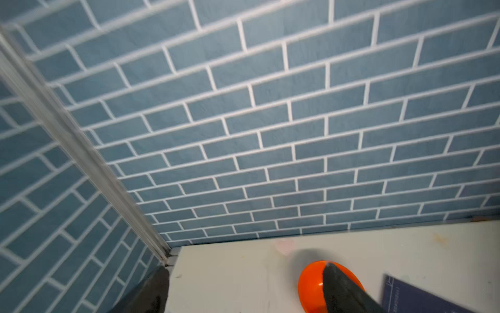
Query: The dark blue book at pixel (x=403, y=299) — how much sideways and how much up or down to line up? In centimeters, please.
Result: right by 28.2cm; down by 25.2cm
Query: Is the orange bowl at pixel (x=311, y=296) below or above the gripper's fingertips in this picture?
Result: below
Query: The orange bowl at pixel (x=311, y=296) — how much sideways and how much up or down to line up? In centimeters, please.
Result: right by 13.0cm; down by 28.5cm
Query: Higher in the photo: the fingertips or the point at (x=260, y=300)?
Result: the fingertips
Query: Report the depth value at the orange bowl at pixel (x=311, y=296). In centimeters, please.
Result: approx. 34.5cm
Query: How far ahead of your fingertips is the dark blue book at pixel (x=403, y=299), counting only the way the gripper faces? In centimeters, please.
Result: approx. 11.3cm
